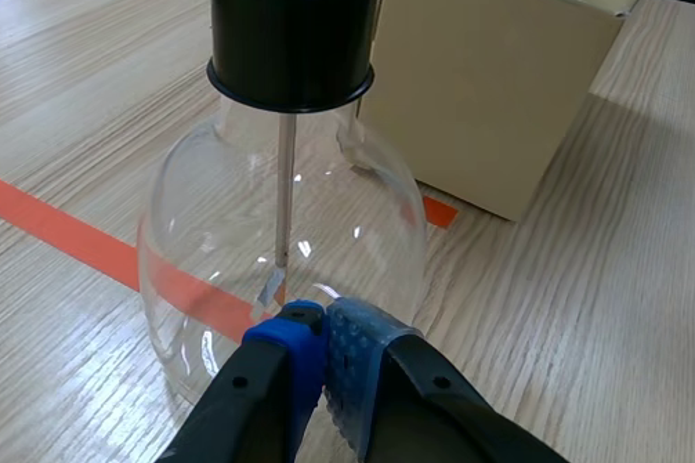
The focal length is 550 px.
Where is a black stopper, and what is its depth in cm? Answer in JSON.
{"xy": [294, 21], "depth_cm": 10.6}
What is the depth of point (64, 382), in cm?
19.9
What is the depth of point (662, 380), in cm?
21.3
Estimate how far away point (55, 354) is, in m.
0.21
